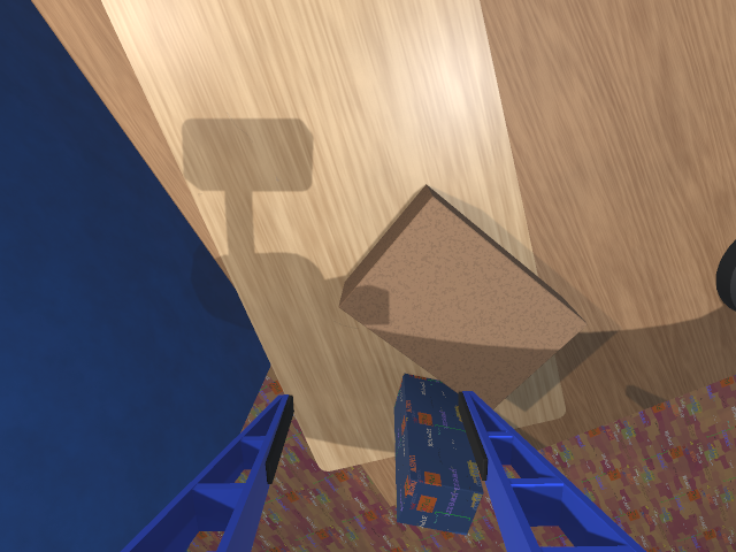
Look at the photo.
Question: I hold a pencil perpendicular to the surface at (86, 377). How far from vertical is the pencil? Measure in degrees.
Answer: 90

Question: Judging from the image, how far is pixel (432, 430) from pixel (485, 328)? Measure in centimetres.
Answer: 9

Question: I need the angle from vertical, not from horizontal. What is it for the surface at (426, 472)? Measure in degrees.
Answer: 0

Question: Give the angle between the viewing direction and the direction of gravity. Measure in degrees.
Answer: 21

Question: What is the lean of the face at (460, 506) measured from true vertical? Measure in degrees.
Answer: 90

